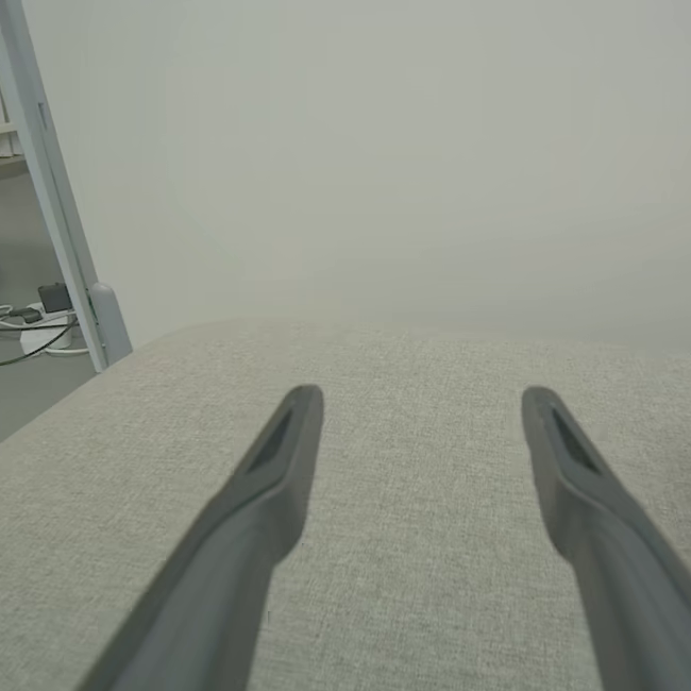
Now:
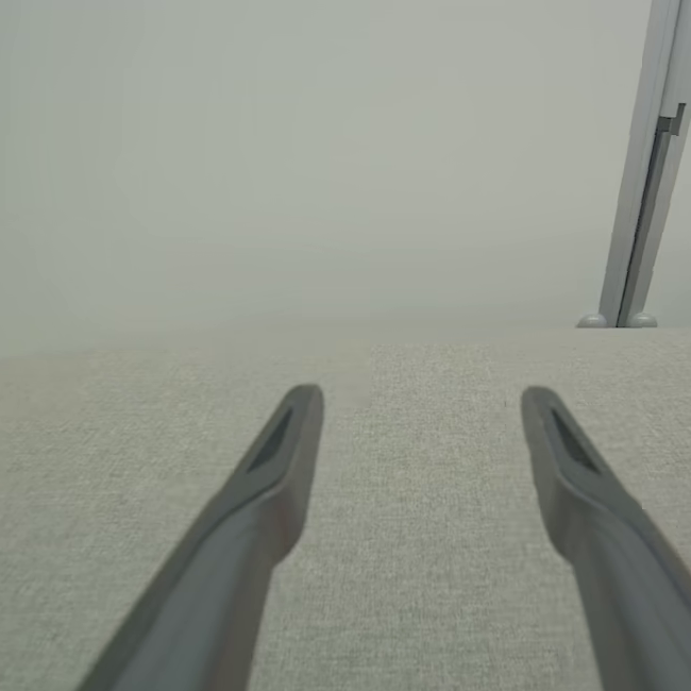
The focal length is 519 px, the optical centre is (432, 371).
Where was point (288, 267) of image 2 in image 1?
[439, 265]
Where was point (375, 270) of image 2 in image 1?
[522, 275]
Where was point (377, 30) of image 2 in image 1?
[561, 45]
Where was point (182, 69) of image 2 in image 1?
[372, 75]
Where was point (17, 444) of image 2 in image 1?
[240, 396]
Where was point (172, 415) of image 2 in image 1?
[371, 387]
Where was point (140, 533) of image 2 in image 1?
[363, 485]
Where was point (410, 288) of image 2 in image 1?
[554, 296]
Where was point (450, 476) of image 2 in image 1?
[644, 477]
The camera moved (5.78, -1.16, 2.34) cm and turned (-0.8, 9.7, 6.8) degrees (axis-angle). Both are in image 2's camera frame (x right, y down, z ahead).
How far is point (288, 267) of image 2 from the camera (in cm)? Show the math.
Match in image 1: (439, 265)
Lens distortion: small
Corrected for the turn = (439, 265) rotated by (0.8, -9.7, -6.8) degrees = (337, 261)
Disparity in x = 337 - 288 = 49 px
Pixels from centre = 337 - 432 = -95 px
Depth = (focal length * move right - pixels from centre * move ahead) / disparity = (519 * 5.78 - (-95) * 2.34) / 49 = (2999.82 - (-222.3)) / 49 = 3222.12 / 49 = 65.8 cm
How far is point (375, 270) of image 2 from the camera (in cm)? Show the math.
Match in image 1: (522, 275)
Lens distortion: small
Corrected for the turn = (522, 275) rotated by (0.8, -9.7, -6.8) degrees = (421, 264)
Disparity in x = 421 - 375 = 46 px
Pixels from centre = 421 - 432 = -11 px
Depth = (focal length * move right - pixels from centre * move ahead) / disparity = (519 * 5.78 - (-11) * 2.34) / 46 = (2999.82 - (-25.74)) / 46 = 3025.56 / 46 = 65.8 cm
